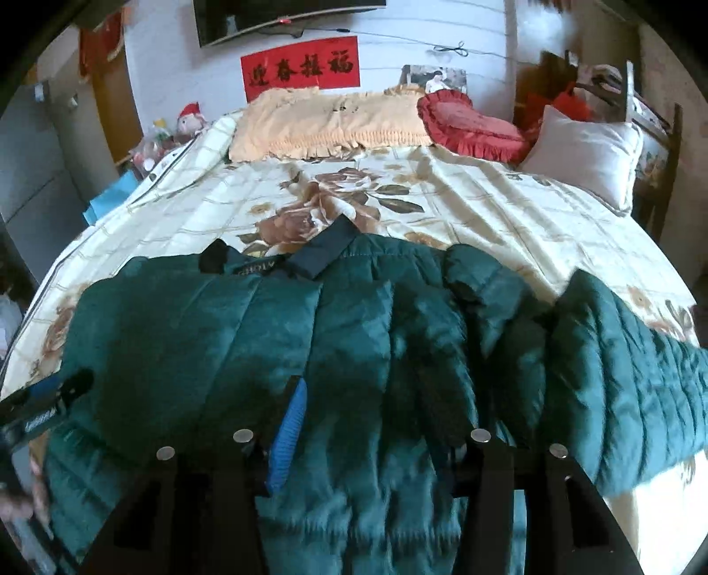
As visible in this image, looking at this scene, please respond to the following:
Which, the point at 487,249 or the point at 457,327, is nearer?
the point at 457,327

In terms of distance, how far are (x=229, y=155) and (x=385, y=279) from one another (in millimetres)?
854

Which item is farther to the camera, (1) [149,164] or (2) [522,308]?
(1) [149,164]

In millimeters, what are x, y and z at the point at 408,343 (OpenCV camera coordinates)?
(29, 17, 152)

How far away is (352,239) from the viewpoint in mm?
236

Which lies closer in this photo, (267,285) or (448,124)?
(267,285)

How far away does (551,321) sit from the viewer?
0.16 meters

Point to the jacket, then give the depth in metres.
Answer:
[310,336], 0.156 metres

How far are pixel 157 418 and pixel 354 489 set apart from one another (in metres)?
0.12

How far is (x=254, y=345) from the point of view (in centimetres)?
15.1

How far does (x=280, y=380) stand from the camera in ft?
0.46

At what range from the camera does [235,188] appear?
459 mm

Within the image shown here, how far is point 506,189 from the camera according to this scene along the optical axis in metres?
0.37

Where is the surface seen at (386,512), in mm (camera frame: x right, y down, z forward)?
(15, 100, 110)

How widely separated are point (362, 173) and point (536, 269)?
34.5cm

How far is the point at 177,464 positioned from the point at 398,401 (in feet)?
0.35

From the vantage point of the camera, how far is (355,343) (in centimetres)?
15.0

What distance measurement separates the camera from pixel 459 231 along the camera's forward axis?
0.29 meters
